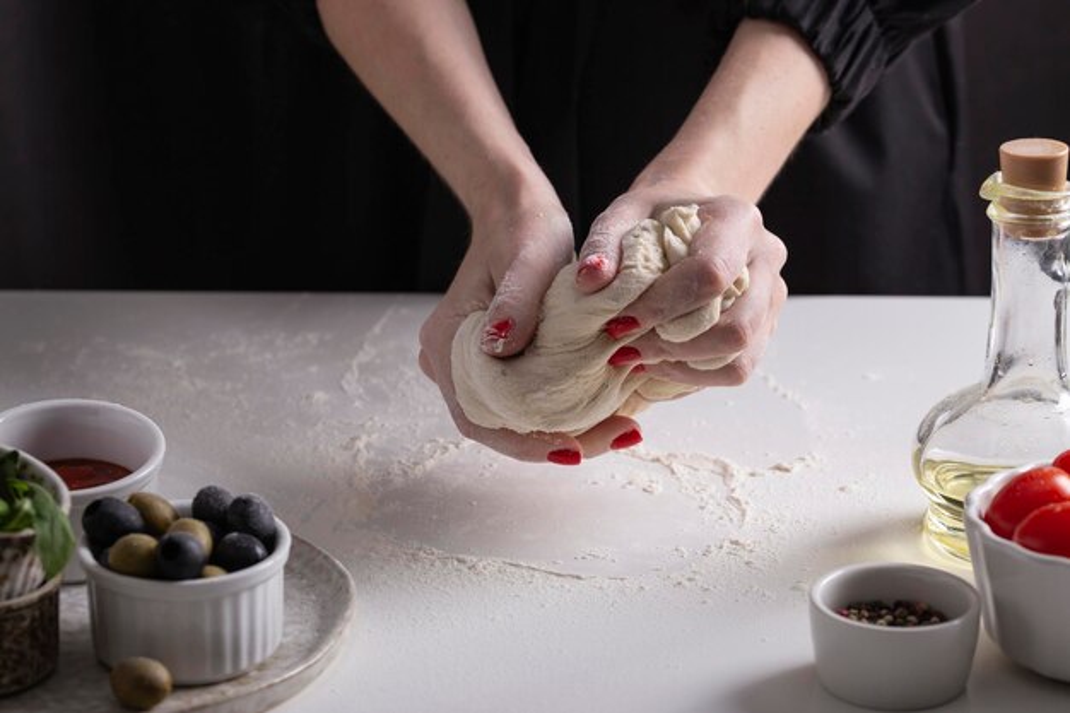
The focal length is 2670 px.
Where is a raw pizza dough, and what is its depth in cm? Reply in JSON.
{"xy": [583, 346], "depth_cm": 135.8}
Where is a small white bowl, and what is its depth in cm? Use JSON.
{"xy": [190, 616], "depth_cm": 124.6}
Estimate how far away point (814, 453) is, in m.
1.518
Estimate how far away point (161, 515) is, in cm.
127.7
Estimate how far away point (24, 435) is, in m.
1.393
